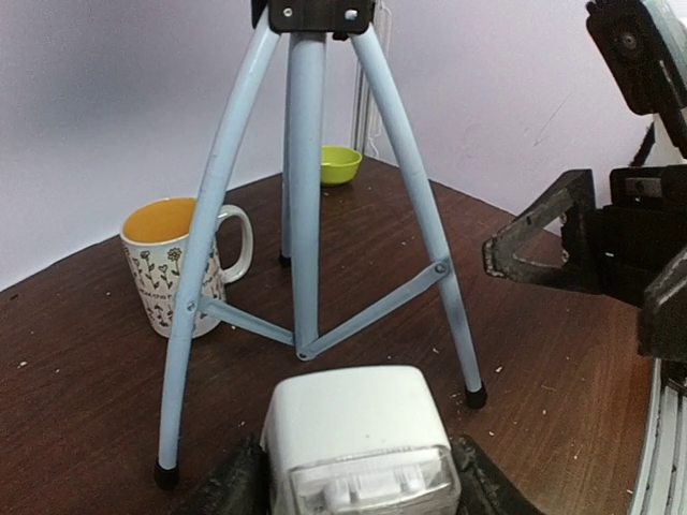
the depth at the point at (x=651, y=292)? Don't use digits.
sixty-six millimetres
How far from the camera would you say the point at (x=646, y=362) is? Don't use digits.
three hundred forty-two millimetres
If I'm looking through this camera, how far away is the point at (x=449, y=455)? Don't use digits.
seventy-two millimetres
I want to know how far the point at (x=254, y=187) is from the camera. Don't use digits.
six hundred twenty-seven millimetres
